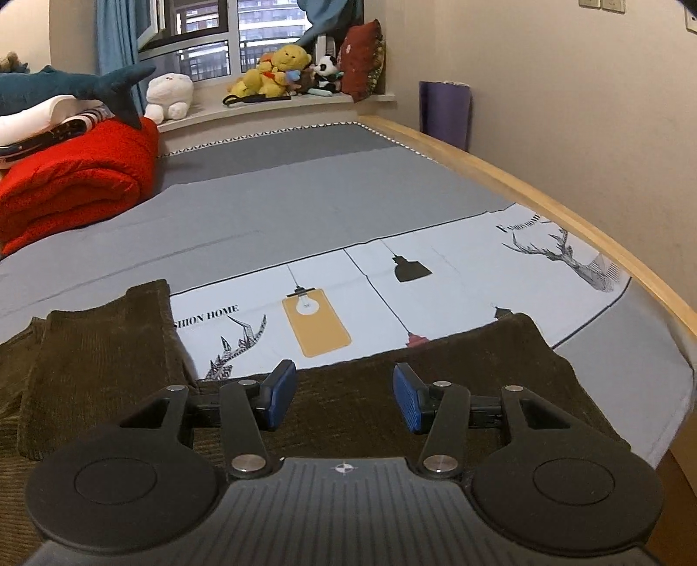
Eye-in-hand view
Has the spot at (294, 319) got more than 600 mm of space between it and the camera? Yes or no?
no

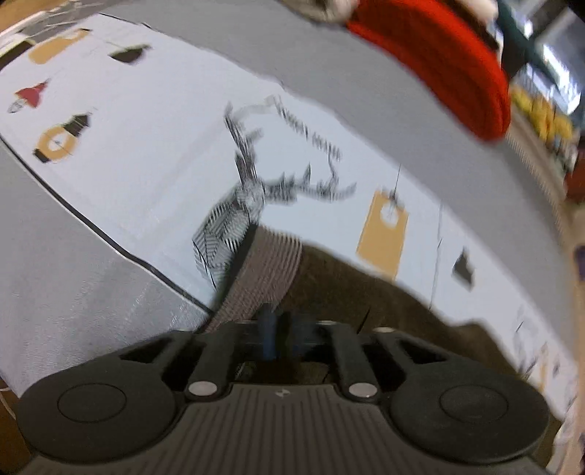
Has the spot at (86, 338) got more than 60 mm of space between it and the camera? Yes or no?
yes

